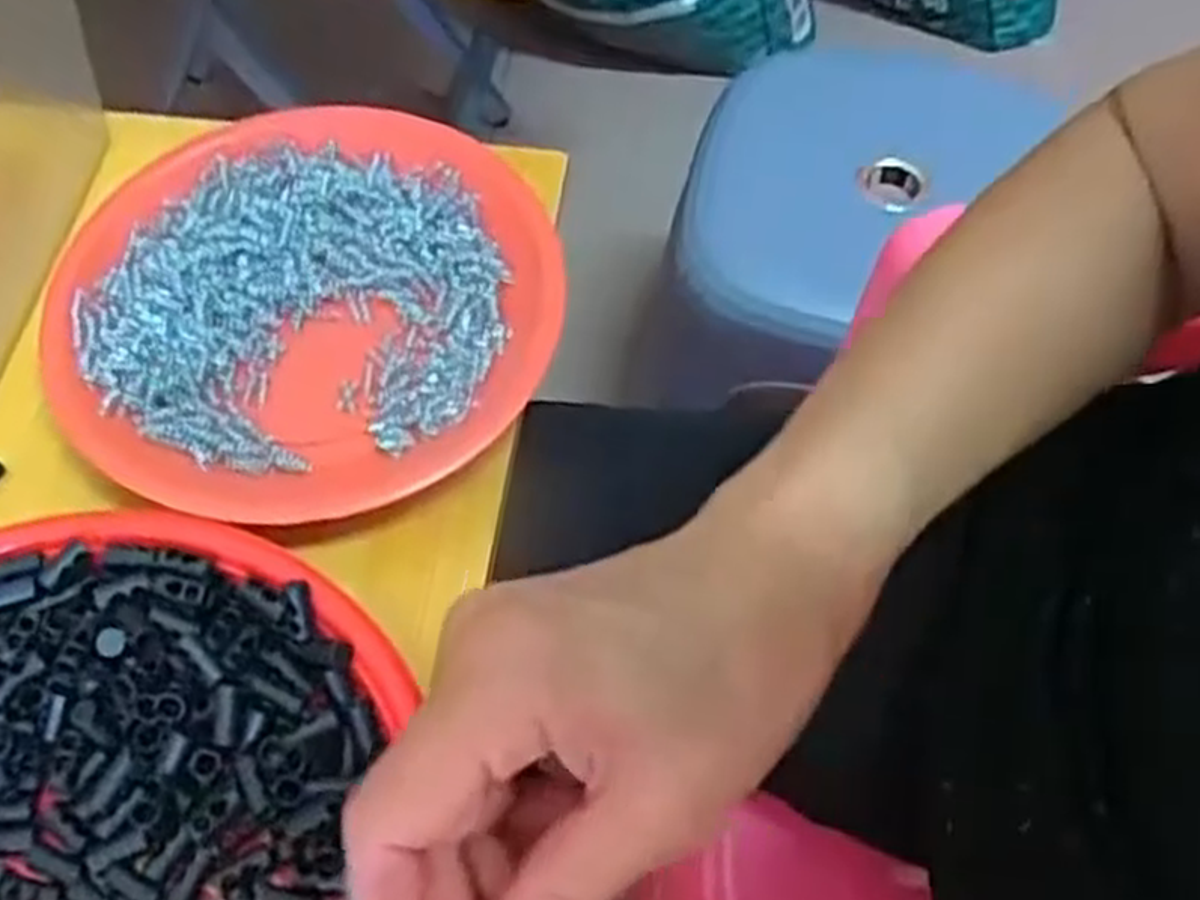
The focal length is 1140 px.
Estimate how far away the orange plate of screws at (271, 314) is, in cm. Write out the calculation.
Endpoints: (43, 314), (565, 314)
Physical span: about 20.4 cm
Span in the image = 565 - 43 = 522 px
Depth = focal length * physical span / span in the image = 1140 * 20.4 / 522 = 44.6 cm
